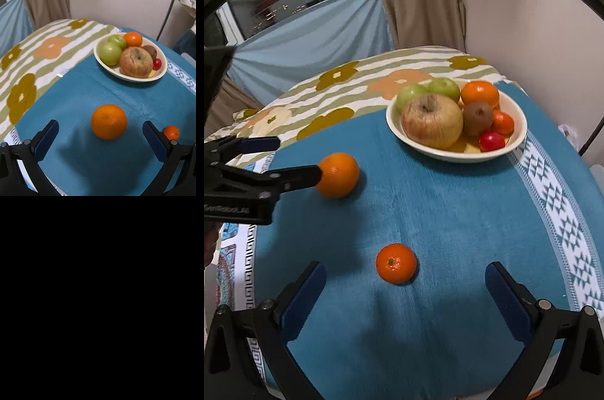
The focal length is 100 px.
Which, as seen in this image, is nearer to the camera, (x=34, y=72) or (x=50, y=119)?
(x=50, y=119)

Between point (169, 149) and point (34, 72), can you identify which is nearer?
point (169, 149)

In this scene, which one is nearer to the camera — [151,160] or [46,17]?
[151,160]

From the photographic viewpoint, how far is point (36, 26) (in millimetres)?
802

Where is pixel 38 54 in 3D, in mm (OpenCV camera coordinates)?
(-419, -293, 550)

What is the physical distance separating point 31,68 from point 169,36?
3.516 feet

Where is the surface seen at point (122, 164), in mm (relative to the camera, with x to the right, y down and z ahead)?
(41, 118, 144)

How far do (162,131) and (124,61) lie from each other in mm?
160

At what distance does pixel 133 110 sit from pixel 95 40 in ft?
1.89

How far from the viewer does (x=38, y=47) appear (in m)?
0.59

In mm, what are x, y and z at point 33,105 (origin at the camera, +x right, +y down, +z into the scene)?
(-155, 19, 203)

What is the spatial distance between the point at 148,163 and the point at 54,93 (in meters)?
0.25

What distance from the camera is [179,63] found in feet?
0.80

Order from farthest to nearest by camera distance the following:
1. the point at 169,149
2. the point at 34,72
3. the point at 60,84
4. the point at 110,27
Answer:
the point at 110,27 > the point at 34,72 > the point at 60,84 > the point at 169,149

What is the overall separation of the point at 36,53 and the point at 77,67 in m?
0.55

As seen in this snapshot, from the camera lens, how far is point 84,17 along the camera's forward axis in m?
0.90

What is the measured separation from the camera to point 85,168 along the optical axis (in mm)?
143

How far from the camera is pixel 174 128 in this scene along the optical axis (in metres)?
0.14

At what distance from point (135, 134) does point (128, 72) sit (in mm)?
119

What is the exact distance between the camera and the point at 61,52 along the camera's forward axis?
1.829ft

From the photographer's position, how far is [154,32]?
60.2 centimetres

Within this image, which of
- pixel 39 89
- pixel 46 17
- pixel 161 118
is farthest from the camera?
pixel 46 17

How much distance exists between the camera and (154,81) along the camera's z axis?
21.7 cm
